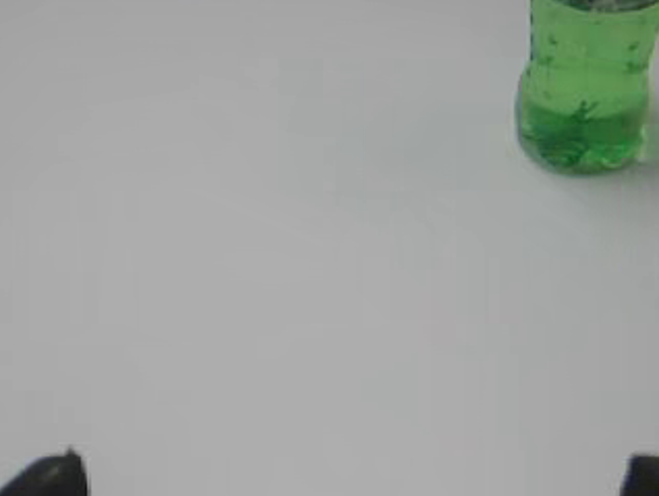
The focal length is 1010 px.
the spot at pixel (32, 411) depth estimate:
422 mm
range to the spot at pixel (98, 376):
434 mm
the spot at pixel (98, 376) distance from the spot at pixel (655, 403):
234 mm
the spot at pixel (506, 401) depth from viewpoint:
422 mm
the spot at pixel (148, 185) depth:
516 mm
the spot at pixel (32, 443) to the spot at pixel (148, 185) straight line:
155 mm
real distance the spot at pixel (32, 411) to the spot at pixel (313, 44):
281 mm
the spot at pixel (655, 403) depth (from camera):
420 mm
